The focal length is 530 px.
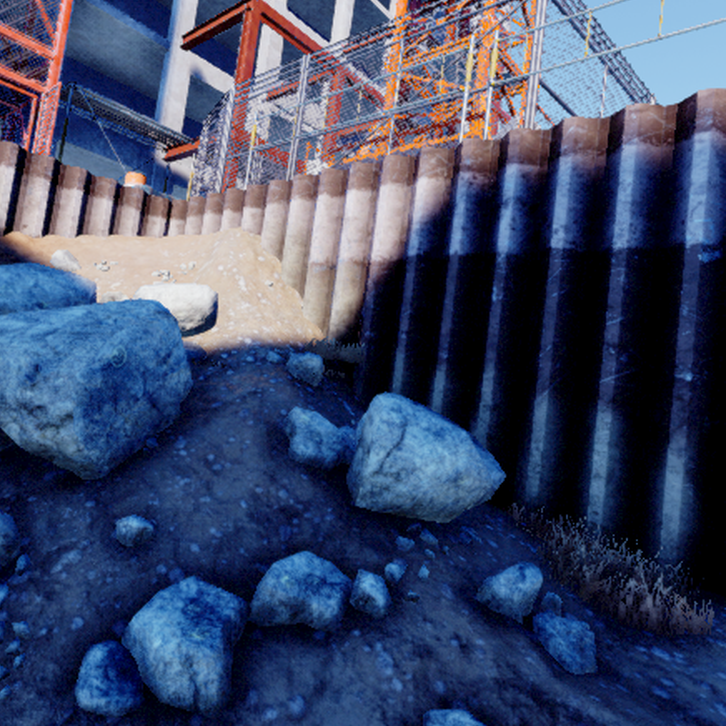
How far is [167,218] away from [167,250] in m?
1.48

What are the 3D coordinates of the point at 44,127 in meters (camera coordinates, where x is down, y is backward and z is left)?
(-5.39, -11.01, 7.28)

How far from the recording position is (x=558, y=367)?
4.93 metres

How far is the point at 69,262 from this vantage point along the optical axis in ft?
22.3

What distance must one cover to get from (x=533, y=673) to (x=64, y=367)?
3032mm

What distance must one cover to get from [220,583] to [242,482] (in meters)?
0.79

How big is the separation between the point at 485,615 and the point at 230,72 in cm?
2626

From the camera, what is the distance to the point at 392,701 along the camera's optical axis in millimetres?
2551

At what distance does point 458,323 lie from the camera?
5.54m

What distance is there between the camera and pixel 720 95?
4366 millimetres

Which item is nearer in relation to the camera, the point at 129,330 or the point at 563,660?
the point at 563,660

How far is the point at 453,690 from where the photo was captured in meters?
2.65

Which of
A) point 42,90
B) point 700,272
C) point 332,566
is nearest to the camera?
point 332,566

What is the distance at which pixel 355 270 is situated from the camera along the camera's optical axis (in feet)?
21.1

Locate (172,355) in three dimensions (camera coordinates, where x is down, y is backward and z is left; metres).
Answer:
(-0.07, -4.03, 1.50)

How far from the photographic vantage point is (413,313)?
583cm

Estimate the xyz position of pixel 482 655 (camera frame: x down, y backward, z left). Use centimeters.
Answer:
(142, -282, -56)

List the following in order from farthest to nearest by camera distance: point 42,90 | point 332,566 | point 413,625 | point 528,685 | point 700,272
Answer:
point 42,90
point 700,272
point 332,566
point 413,625
point 528,685

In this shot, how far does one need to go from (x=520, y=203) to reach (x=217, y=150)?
7292 millimetres

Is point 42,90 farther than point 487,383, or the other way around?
point 42,90

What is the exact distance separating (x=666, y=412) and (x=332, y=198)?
435 centimetres

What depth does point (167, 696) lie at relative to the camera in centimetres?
233

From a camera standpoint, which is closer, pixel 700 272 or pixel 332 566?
pixel 332 566
